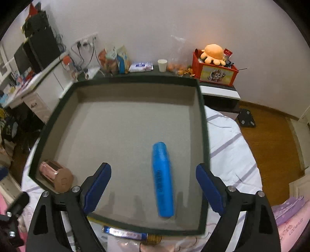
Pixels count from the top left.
Straight-line distance, the big box seen at [202, 124] to the shiny pink can seen at [56, 177]: 23 centimeters.
The distance between the lens and the big box seen at [202, 124] is 16 centimeters.
From where the picture was taken, the blue tube seen at [162, 178] is about 14 centimeters away.
